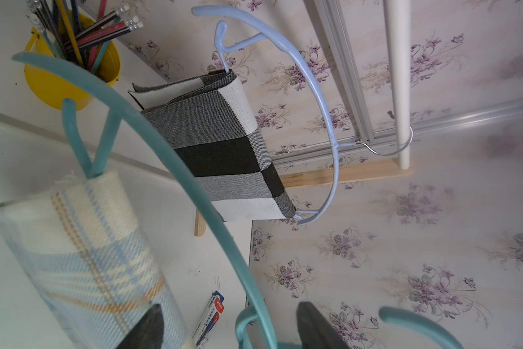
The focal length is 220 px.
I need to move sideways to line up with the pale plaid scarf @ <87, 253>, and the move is 9.8 cm to the left.
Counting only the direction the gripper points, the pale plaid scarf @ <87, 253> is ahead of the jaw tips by 5.0 cm.
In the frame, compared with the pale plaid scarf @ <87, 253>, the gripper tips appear lower.
